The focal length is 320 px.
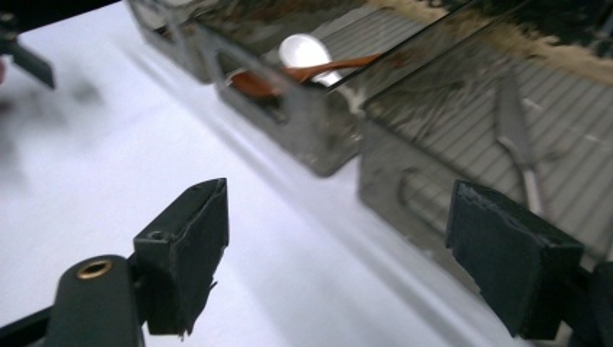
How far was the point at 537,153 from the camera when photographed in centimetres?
22.8

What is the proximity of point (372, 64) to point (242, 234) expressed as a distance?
0.437 feet

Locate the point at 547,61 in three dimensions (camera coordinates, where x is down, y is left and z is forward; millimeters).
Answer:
(-107, -229, 296)

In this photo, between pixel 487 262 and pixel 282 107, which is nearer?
pixel 487 262

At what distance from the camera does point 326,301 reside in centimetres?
17.4

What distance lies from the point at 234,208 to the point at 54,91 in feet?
0.902

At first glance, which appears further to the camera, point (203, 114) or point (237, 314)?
point (203, 114)

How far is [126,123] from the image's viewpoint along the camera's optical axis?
29.0cm

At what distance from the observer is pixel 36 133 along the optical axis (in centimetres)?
29.2

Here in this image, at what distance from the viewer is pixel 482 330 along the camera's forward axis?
0.158 meters

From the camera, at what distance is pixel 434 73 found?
19.3 centimetres

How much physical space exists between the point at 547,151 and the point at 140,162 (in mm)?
313

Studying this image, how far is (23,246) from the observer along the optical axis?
8.43 inches

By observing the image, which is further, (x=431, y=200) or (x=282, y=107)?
(x=282, y=107)

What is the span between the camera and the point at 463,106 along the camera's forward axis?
0.264 m

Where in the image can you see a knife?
(522,136)

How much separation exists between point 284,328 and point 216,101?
21.4cm

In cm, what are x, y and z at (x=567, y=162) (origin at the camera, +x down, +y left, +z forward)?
(-0.8, -18.6, 22.2)
